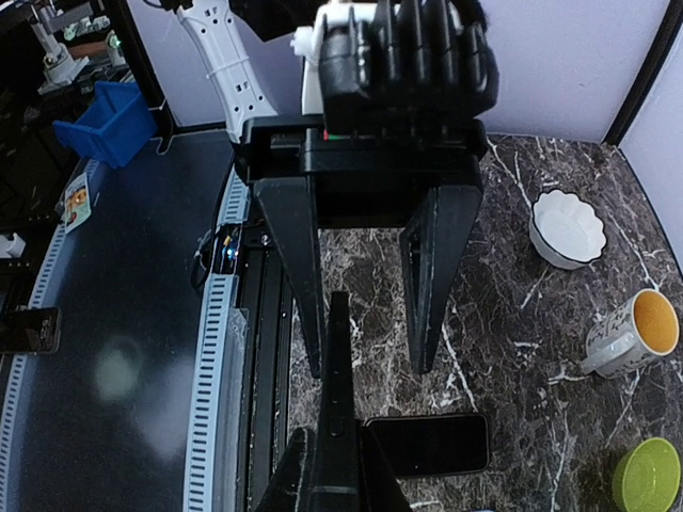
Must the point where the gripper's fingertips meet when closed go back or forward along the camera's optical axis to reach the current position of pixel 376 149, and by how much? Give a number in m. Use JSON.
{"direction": "forward", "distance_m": 0.042}

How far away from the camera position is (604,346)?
37.0 cm

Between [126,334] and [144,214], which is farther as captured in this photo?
[144,214]

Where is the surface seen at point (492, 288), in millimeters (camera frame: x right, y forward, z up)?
(228, 484, -45)

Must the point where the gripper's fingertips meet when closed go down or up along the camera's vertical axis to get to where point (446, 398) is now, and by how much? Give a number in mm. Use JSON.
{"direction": "down", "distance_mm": 122}

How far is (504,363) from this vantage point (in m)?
0.428

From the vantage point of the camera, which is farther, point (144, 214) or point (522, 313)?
point (144, 214)

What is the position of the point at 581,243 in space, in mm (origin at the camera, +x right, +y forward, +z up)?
(405, 500, 21)

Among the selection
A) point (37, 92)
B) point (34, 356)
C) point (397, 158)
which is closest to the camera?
point (397, 158)

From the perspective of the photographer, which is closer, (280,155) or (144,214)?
(280,155)

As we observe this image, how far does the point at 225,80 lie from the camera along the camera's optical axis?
395 mm

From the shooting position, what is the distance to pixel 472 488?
1.156ft

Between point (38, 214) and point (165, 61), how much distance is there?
40.4cm

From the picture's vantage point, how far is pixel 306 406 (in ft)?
1.364

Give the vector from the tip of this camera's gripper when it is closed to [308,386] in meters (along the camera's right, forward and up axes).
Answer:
(-0.028, 0.336, -0.107)

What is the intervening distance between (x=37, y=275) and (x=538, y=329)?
0.844 meters

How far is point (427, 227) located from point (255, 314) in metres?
0.376

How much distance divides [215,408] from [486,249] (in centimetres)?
44.0

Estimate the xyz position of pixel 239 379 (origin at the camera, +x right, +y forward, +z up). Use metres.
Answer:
(-0.116, 0.435, -0.154)

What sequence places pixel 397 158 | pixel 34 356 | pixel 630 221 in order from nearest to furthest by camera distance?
pixel 397 158, pixel 34 356, pixel 630 221

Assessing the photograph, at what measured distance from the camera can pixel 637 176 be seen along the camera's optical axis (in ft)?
1.994

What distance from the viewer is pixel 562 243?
503 millimetres

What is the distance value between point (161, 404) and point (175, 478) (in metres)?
0.100

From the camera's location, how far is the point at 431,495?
35.3cm

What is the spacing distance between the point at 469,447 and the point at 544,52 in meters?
0.677

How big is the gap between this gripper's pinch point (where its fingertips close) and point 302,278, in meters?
0.064

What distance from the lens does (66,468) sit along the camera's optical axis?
366 mm
